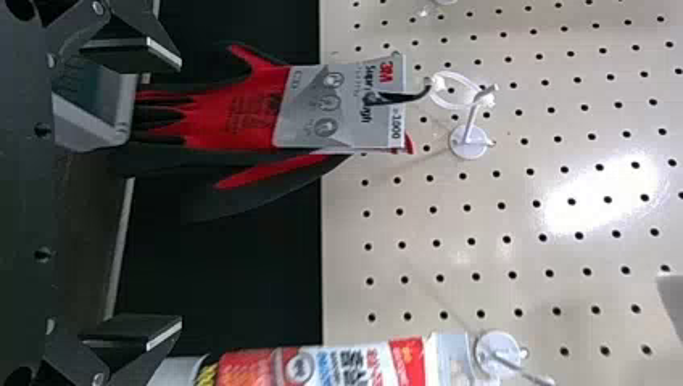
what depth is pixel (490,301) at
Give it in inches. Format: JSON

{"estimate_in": 11.0}

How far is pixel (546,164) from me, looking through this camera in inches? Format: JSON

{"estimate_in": 12.0}

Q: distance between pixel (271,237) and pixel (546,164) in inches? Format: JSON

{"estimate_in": 10.9}

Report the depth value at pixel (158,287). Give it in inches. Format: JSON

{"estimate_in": 15.8}

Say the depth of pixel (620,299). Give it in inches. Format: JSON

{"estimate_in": 10.7}

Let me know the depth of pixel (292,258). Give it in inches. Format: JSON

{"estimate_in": 14.5}

